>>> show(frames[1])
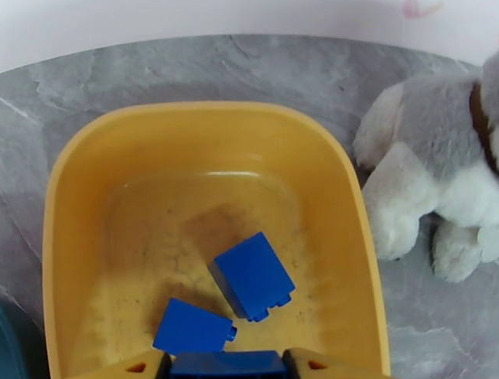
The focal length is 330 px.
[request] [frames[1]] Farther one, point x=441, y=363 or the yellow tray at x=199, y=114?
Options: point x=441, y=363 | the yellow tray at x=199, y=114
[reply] point x=441, y=363
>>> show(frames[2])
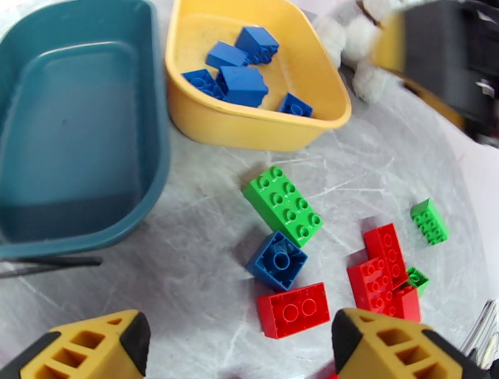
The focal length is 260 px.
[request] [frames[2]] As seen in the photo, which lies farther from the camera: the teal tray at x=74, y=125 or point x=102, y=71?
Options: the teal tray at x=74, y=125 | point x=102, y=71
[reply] point x=102, y=71
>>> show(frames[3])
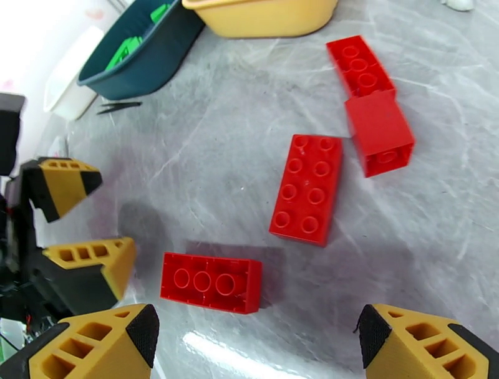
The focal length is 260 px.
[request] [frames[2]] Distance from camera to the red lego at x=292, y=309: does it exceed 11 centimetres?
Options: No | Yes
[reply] Yes
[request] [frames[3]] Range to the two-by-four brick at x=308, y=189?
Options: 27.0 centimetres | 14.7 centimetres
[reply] 14.7 centimetres
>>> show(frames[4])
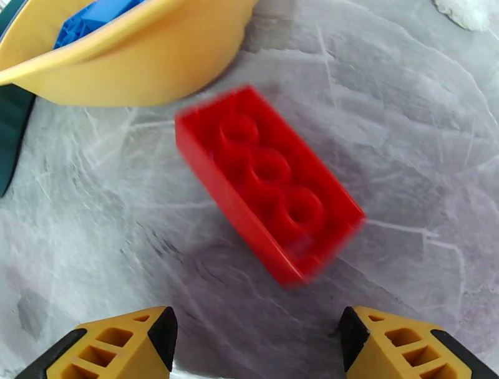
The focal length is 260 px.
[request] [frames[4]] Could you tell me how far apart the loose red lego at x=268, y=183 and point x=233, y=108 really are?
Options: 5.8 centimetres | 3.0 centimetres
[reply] 3.0 centimetres
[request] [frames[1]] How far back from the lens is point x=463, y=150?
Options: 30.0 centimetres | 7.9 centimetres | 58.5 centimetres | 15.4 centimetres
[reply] 15.4 centimetres
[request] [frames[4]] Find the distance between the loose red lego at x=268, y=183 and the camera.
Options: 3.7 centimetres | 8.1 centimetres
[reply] 8.1 centimetres
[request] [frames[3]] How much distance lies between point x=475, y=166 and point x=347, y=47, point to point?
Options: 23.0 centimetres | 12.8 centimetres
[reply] 12.8 centimetres
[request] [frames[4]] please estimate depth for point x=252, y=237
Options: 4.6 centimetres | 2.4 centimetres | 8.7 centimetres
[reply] 8.7 centimetres
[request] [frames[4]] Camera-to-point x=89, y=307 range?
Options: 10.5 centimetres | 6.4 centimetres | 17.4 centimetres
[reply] 10.5 centimetres
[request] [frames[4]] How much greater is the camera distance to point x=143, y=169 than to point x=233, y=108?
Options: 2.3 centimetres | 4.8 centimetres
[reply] 2.3 centimetres
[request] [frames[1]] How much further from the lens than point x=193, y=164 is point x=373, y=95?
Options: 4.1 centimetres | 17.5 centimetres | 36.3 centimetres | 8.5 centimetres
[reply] 8.5 centimetres
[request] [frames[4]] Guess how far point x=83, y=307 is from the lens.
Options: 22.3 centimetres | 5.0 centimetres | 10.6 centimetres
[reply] 10.6 centimetres
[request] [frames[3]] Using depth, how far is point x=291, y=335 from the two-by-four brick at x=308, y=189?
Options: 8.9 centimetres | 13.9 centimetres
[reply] 8.9 centimetres
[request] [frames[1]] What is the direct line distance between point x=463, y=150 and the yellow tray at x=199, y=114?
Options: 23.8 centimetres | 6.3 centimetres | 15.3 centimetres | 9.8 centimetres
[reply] 15.3 centimetres
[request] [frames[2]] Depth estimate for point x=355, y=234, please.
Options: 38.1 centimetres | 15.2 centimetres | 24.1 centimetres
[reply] 24.1 centimetres
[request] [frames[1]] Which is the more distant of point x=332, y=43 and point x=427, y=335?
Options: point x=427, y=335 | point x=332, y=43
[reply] point x=332, y=43
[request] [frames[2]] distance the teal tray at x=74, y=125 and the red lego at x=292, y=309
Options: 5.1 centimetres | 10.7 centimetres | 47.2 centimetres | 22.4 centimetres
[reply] 22.4 centimetres
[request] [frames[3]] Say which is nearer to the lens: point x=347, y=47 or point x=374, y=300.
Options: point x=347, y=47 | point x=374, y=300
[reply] point x=374, y=300
